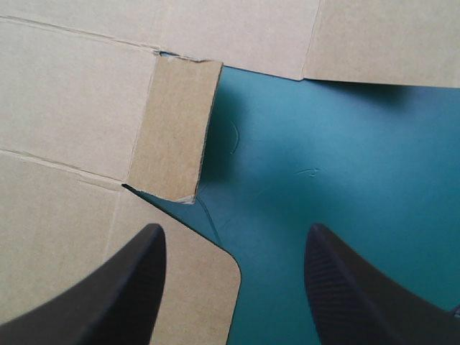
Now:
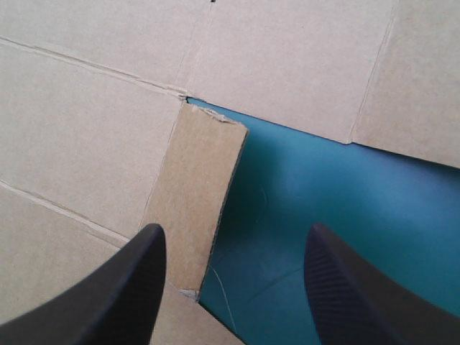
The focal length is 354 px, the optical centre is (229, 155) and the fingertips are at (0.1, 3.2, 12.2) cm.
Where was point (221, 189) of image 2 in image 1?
[205, 112]
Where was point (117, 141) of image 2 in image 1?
[99, 97]
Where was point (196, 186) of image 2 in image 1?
[181, 118]
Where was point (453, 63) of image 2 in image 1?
[375, 5]
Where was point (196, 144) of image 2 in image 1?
[176, 86]
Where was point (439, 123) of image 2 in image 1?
[368, 52]
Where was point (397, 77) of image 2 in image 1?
[335, 21]
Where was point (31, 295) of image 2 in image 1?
[30, 245]
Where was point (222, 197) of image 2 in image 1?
[206, 118]
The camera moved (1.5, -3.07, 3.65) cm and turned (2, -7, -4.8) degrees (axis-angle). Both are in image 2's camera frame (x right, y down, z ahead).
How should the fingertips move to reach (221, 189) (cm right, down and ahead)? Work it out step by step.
In image 1: (205, 112)
Lens distortion: small
Without the rotation = (205, 112) rotated by (-2, 7, 4.8) degrees = (251, 124)
Shift in y = 124 − 189 = -65 px
Pixels from centre = 124 − 155 = -31 px
Depth = (focal length × move down − pixels from centre × move ahead) / shift = (354 × (-3.07) − (-31) × 3.65) / (-65) = (-1086.78 − (-113.15)) / (-65) = -973.63 / (-65) = 15.0 cm
Right of the camera = (x − centre x) × depth / focal length = (221 − 229) × 15.0 / 354 = -0.3 cm
Down from the camera = (y − centre y) × depth / focal length = (189 − 155) × 15.0 / 354 = 1.4 cm
Offset = (right, down, depth) − fingertips = (-0.3, 1.4, 15.0) − (0.1, 3.2, 12.2) = (-0.4, -1.8, 2.8) cm
Between the fingers? no
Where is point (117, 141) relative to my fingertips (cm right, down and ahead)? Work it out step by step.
In image 1: (99, 97)
Lens distortion: small
Without the rotation = (99, 97) rotated by (-2, 7, 4.8) degrees = (151, 103)
Shift in y = 103 − 141 = -38 px
Pixels from centre = 103 − 155 = -52 px
Depth = (focal length × move down − pixels from centre × move ahead) / shift = (354 × (-3.07) − (-52) × 3.65) / (-38) = (-1086.78 − (-189.8)) / (-38) = -896.98 / (-38) = 23.6 cm
Right of the camera = (x − centre x) × depth / focal length = (117 − 229) × 23.6 / 354 = -7.5 cm
Down from the camera = (y − centre y) × depth / focal length = (141 − 155) × 23.6 / 354 = -0.9 cm
Offset = (right, down, depth) − fingertips = (-7.5, -0.9, 23.6) − (0.1, 3.2, 12.2) = (-7.6, -4.1, 11.4) cm
Between the fingers? no
